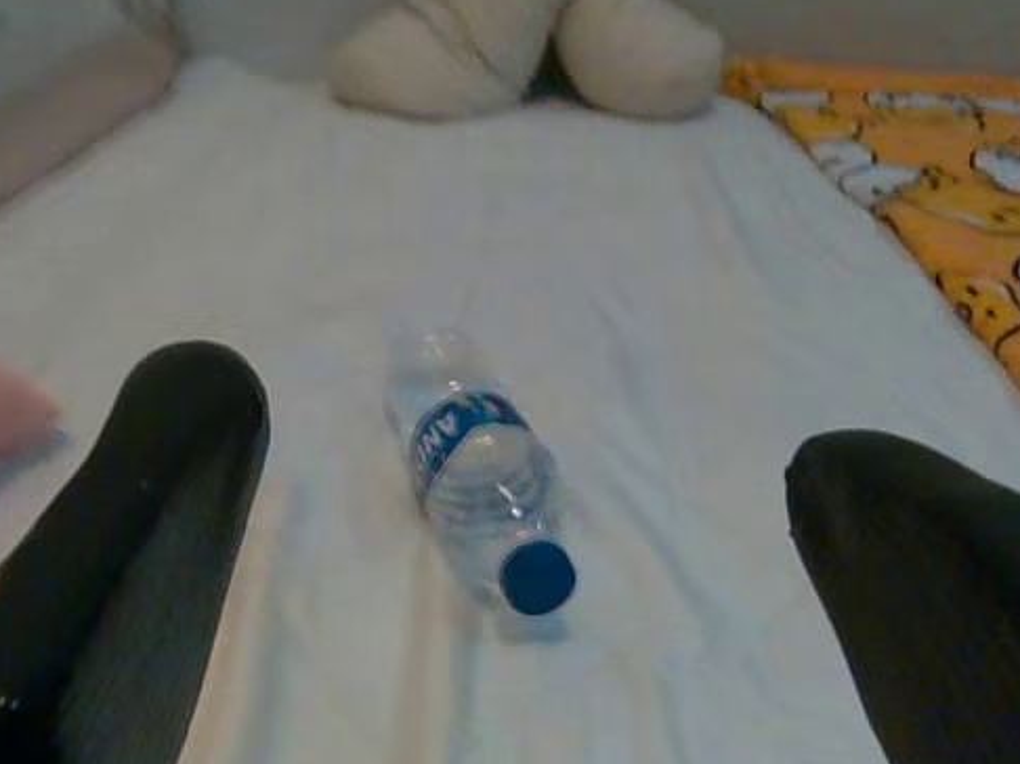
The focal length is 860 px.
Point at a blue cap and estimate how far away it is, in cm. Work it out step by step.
Position in the image: (536, 571)
Edges: (507, 596), (568, 559)
Apparent size = sqrt((568 - 507)^2 + (596 - 559)^2) = 71 px
Actual size: about 2.8 cm
Depth = focal length * actual size / apparent size = 860 * 2.8 / 71 = 33.9 cm
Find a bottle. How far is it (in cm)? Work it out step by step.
Position in the image: (483, 477)
Edges: (418, 500), (536, 441)
Apparent size = sqrt((536 - 418)^2 + (500 - 441)^2) = 132 px
Actual size: about 6.2 cm
Depth = focal length * actual size / apparent size = 860 * 6.2 / 132 = 40.4 cm
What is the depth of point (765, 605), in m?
0.376
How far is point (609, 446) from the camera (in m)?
0.473
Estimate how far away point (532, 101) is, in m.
1.055
